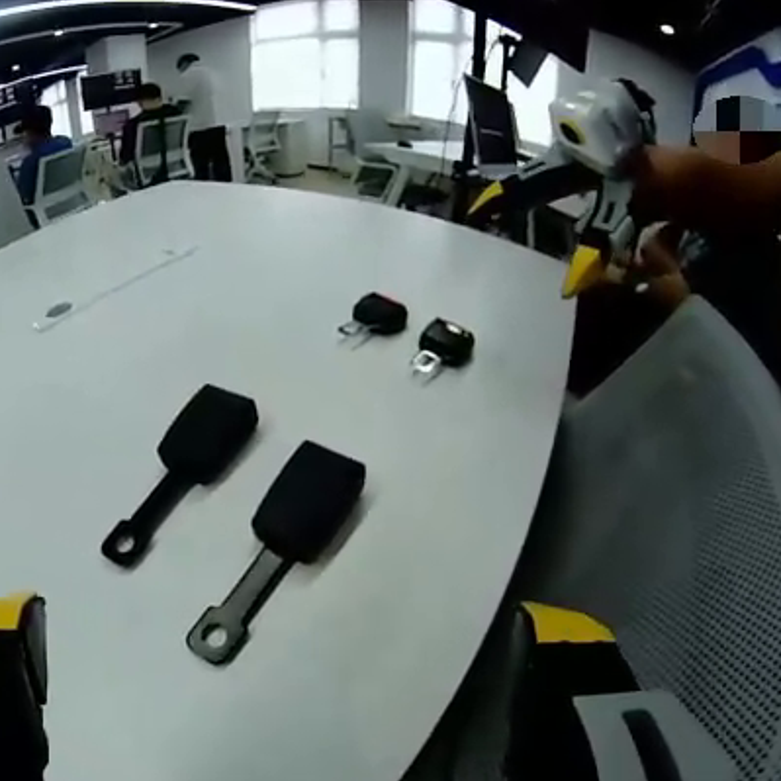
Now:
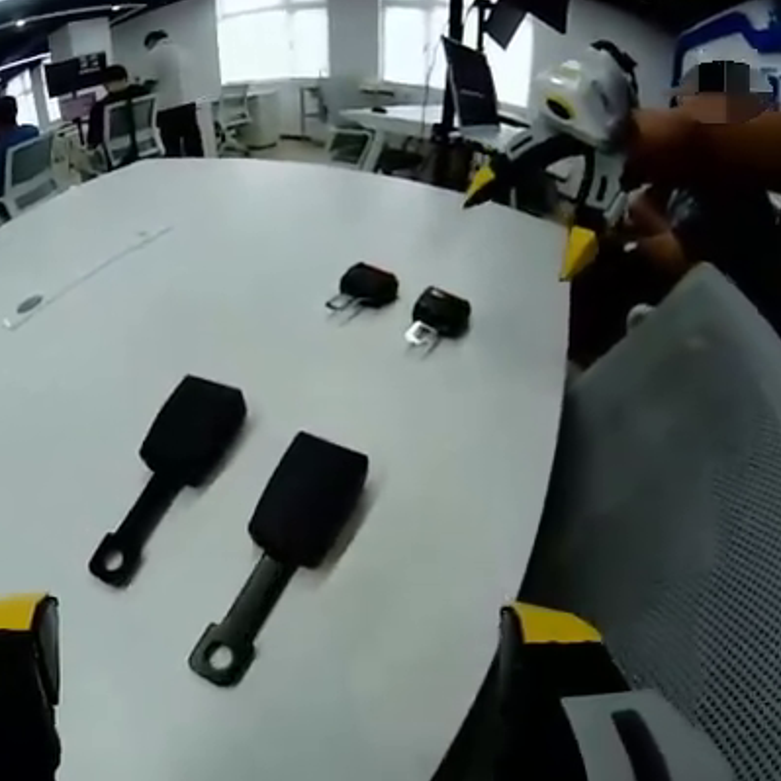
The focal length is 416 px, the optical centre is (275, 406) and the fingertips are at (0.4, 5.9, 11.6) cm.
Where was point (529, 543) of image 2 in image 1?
[516, 552]
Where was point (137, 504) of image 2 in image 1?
[151, 496]
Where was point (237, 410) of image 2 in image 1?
[249, 418]
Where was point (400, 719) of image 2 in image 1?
[382, 709]
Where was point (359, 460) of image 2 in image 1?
[357, 469]
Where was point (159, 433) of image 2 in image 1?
[176, 434]
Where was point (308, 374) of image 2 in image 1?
[317, 392]
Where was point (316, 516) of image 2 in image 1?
[314, 517]
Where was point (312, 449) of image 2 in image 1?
[315, 456]
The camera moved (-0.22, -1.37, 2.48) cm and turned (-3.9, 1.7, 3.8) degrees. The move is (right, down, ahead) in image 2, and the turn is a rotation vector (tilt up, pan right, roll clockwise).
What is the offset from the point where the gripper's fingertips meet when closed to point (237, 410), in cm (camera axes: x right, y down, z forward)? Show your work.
In image 1: (249, 418)
Lens distortion: small
Corrected for the turn = (249, 418) rotated by (3.9, -1.7, -3.8) degrees = (236, 392)
Disparity in y = 392 - 410 = -18 px
Pixels from centre = 392 - 406 = -14 px
Depth = (focal length * move down - pixels from centre * move ahead) / disparity = (416 * (-1.37) - (-14) * 2.48) / (-18) = (-569.92 - (-34.72)) / (-18) = -535.2 / (-18) = 29.7 cm
Right of the camera = (x - centre x) * depth / focal length = (237 - 275) * 29.7 / 416 = -2.7 cm
Down from the camera = (y - centre y) * depth / focal length = (410 - 406) * 29.7 / 416 = 0.3 cm
Offset = (right, down, depth) - fingertips = (-2.7, 0.3, 29.7) - (0.4, 5.9, 11.6) = (-3.1, -5.6, 18.1) cm
Between the fingers? no
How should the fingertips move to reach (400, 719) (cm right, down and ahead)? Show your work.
In image 1: (382, 709)
Lens distortion: too large to triangulate
Depth by eye ~ 16.2 cm
Right of the camera ~ 6.4 cm
Down from the camera ~ 16.0 cm
Offset = (right, down, depth) - fingertips = (6.4, 16.0, 16.2) - (0.4, 5.9, 11.6) = (6.0, 10.1, 4.6) cm
Between the fingers? no
